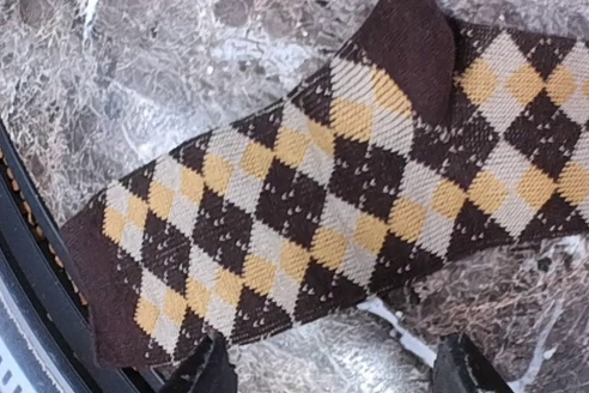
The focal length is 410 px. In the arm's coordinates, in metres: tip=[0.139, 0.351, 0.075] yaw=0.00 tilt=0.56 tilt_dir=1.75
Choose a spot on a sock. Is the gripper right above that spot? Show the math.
Sock: pixel (447, 139)
Spot straight below the gripper: (356, 288)
Gap right in the picture ≈ 0.030 m
Gap up in the picture ≈ 0.051 m
Picture right, in the arm's axes = (cos(yaw), sin(yaw)) = (cos(0.00), sin(0.00)) = (1.000, 0.000)
Picture up, in the arm's axes = (-sin(yaw), cos(yaw)) = (0.000, 1.000)
Move = gap right × picture right + gap up × picture up = 0.030 × (1.000, 0.000) + 0.051 × (0.000, 1.000) = (0.030, 0.051) m
Target = tip + move = (0.139, 0.351) + (0.030, 0.051) = (0.169, 0.402) m
Length of the move = √(0.030² + 0.051²) = 0.059 m
Lined up (within 0.02 m)? 0.059 ≥ 0.02, so no
